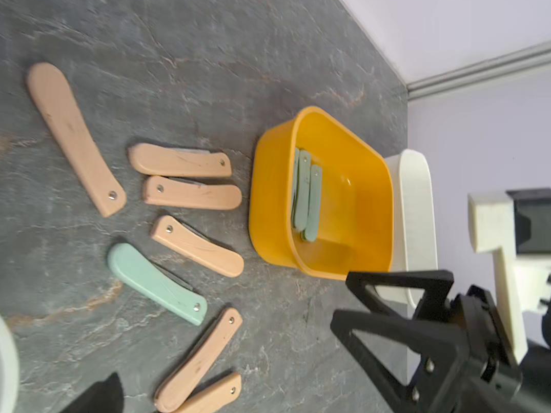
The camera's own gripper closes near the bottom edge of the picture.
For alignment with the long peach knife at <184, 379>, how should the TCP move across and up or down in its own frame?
7.8 cm to the left and 15.9 cm down
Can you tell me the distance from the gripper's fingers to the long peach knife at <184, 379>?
22.0 cm
